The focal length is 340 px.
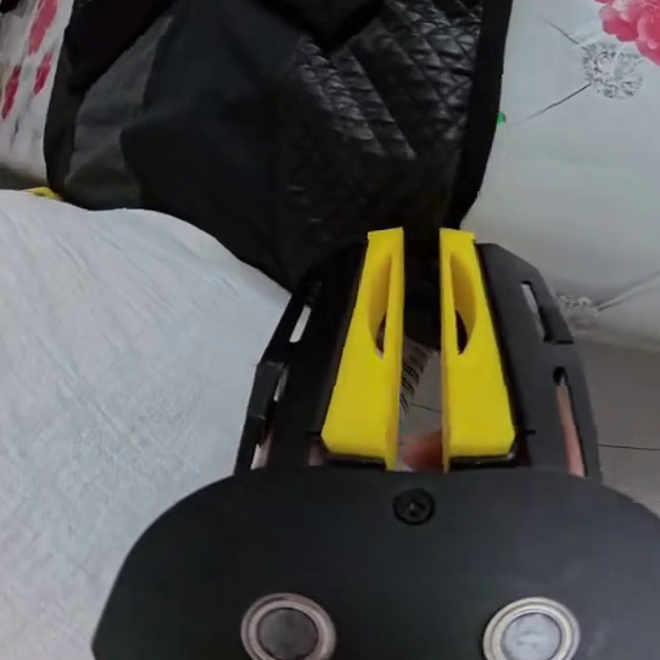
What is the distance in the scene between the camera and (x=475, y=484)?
0.168ft

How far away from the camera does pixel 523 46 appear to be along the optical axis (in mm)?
118

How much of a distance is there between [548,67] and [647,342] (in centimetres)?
17.8

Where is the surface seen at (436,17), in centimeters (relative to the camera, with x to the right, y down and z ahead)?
(5.1, -16.6, 12.5)

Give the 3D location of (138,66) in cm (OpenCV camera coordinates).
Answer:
(-19.4, -22.2, 23.1)

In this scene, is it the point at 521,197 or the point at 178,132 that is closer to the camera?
the point at 521,197

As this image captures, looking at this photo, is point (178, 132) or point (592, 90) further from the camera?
point (178, 132)

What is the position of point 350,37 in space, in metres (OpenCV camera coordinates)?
(0.004, -0.168, 0.151)

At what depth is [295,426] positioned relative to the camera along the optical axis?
0.233 ft

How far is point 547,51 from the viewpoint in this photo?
0.369 ft

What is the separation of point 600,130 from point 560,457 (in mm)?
167

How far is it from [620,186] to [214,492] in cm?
20.4

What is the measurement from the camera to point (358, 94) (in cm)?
15.6

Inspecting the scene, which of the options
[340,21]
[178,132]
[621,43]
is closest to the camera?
[621,43]

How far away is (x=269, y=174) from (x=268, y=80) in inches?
2.42

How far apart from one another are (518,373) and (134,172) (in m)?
0.309

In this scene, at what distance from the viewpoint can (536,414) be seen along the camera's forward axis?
6.1 cm

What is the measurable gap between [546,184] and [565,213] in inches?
0.74

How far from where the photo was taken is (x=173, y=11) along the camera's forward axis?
0.201m

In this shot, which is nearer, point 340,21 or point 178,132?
point 340,21

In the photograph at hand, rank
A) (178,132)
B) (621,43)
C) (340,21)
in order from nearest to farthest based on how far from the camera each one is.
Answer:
(621,43) < (340,21) < (178,132)

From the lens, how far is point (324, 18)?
0.498 ft

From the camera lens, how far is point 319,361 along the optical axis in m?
0.081
